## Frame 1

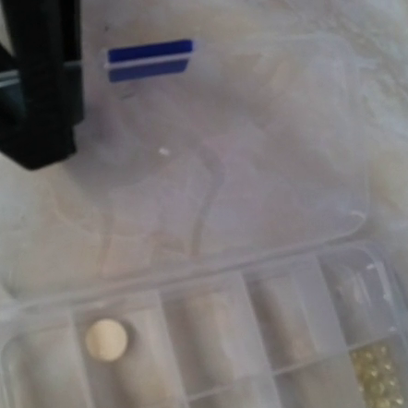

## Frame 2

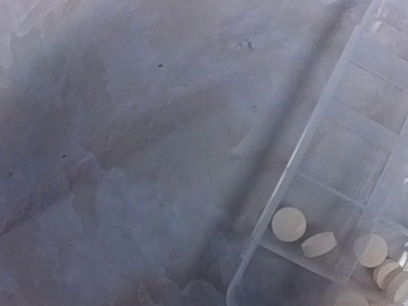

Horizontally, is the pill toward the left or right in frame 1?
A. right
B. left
B. left

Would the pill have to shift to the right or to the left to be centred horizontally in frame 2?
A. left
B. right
A. left

